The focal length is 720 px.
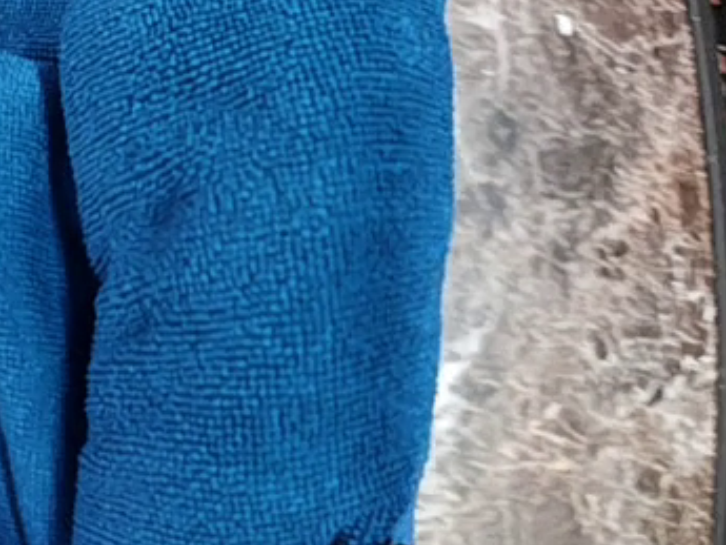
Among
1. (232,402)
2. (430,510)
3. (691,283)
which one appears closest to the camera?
(232,402)

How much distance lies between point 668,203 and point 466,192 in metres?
0.056

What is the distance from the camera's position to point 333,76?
0.093 m

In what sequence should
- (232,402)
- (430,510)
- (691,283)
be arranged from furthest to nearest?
(691,283) → (430,510) → (232,402)

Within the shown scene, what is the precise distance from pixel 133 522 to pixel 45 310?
0.128ft

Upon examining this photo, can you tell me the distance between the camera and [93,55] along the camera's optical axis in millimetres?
97

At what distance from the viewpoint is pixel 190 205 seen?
0.093 m

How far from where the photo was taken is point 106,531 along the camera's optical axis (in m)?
0.095

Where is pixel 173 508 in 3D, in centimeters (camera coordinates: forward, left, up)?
(9.1, 2.5, -3.2)

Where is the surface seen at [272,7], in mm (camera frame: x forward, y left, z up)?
(91, 12, 35)

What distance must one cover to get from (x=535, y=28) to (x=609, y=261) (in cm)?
5.6

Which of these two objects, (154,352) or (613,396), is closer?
(154,352)

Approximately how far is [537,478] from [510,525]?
0.039 ft

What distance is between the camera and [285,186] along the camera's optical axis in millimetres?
92

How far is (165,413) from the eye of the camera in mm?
93

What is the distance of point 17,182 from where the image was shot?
0.356 feet

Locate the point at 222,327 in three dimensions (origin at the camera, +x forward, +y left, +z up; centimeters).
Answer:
(9.2, 1.8, -0.7)

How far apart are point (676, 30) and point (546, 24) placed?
4.2 centimetres

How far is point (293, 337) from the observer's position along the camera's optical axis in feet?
0.300

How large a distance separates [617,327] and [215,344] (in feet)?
0.344

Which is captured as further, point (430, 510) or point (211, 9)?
point (430, 510)

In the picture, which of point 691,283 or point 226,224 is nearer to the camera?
point 226,224

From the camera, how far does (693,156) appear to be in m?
0.170
